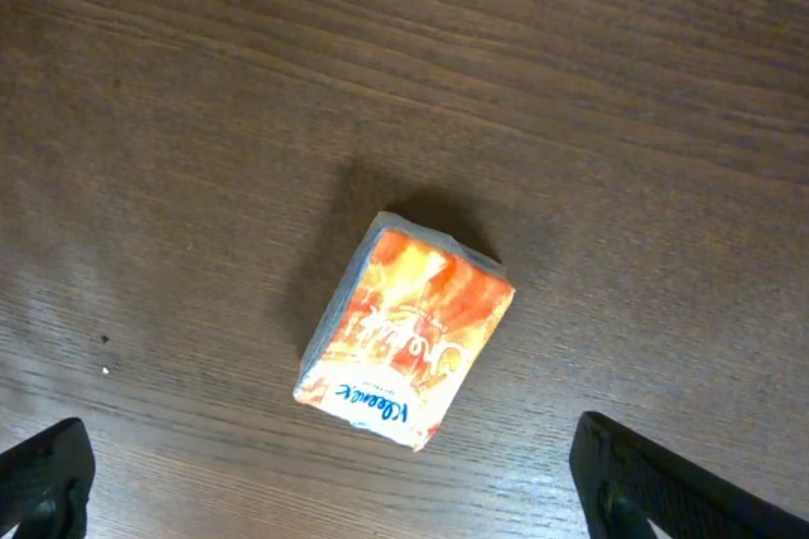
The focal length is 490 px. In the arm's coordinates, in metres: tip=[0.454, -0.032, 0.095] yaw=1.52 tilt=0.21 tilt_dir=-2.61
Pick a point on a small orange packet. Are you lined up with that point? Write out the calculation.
Small orange packet: at (418, 306)
Spot straight below the gripper: (359, 309)
Error right in the image ≈ 0.020 m
Error up in the image ≈ 0.001 m
Image right, in the arm's axes = (cos(yaw), sin(yaw)) = (cos(1.52), sin(1.52)) = (0.051, 0.999)
Image up, in the arm's axes = (-sin(yaw), cos(yaw)) = (-0.999, 0.051)
Move = error right · image right + error up · image up = 0.020 · (0.051, 0.999) + 0.001 · (-0.999, 0.051) = (0.000, 0.020) m
New position = tip + move = (0.454, -0.032) + (0.000, 0.020) = (0.454, -0.012) m
Distance to move = √(0.000² + 0.020²) = 0.02000 m
Lined up (within 0.02 m)? 0.02000 ≥ 0.02, so no
